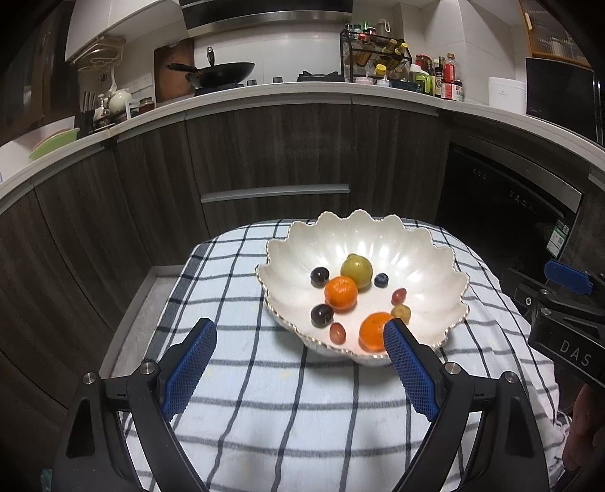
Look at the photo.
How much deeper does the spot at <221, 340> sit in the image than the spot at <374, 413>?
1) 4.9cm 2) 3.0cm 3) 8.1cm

3

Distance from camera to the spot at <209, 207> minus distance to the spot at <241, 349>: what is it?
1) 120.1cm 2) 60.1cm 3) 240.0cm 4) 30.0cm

2

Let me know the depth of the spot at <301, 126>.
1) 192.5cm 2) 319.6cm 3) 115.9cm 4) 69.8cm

4

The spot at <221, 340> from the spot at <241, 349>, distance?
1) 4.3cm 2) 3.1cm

2

